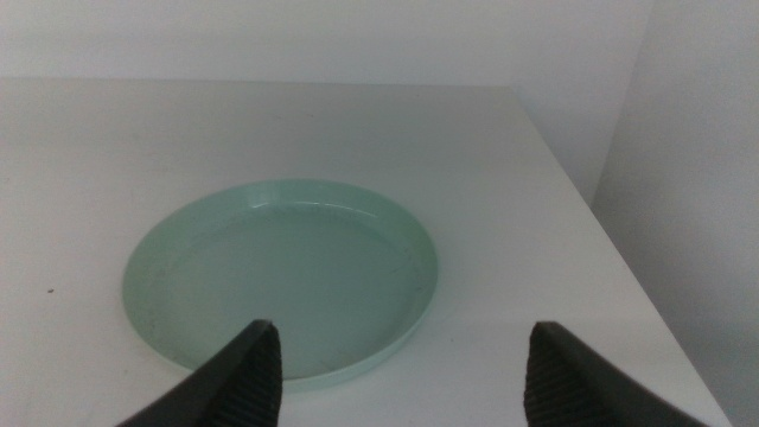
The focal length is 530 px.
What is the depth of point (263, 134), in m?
0.511
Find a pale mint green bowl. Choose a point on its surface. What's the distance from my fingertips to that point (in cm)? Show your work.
Where the fingertips would meet: pixel (404, 360), depth ≈ 11.9 cm
Pale mint green bowl: pixel (299, 253), depth ≈ 36.1 cm
Ahead = object depth - fingertip depth = 36.1 - 11.9 = 24.2 cm
Right of the fingertips ≈ -5.6 cm
Down from the fingertips ≈ -0.7 cm
Total distance = sqrt(ahead^2 + right^2 + down^2) = sqrt(24.2^2 + (-5.6)^2 + (-0.7)^2) = 24.8 cm
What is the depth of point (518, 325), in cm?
31.0
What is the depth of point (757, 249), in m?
0.429
